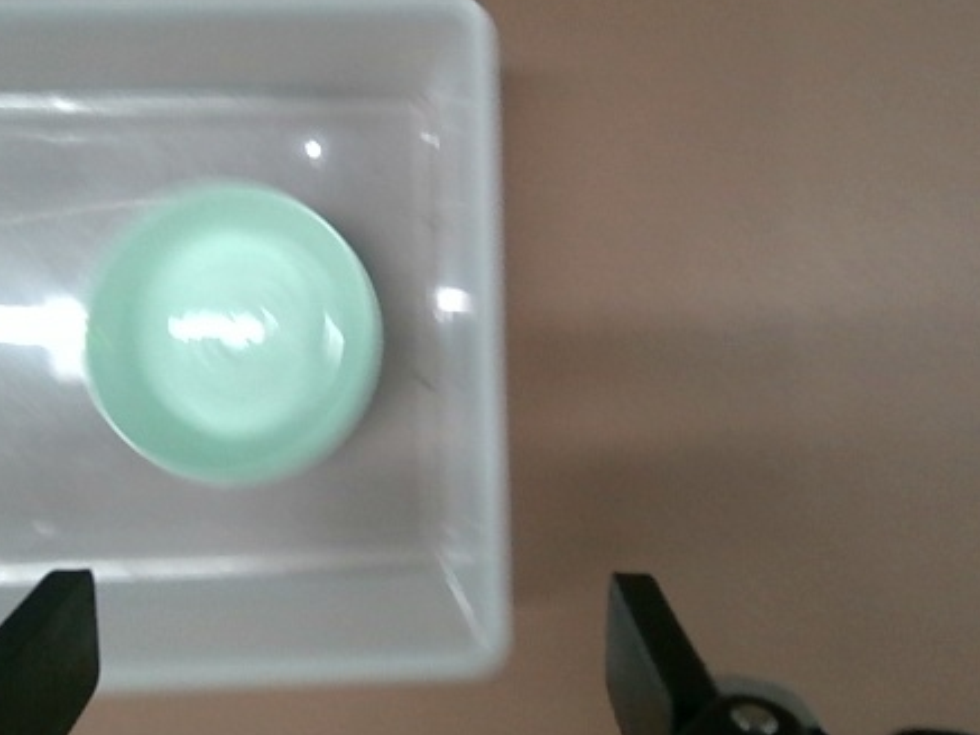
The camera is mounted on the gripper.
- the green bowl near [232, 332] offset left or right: Left by 0.07 m.
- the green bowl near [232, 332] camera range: 0.39 m.
